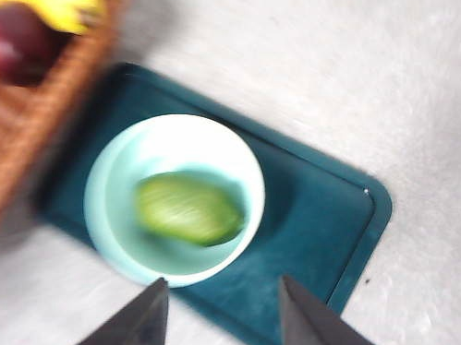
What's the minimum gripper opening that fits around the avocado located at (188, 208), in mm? 44 mm.
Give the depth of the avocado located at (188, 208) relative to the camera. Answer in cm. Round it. 29 cm.
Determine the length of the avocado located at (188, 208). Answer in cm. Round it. 8 cm.
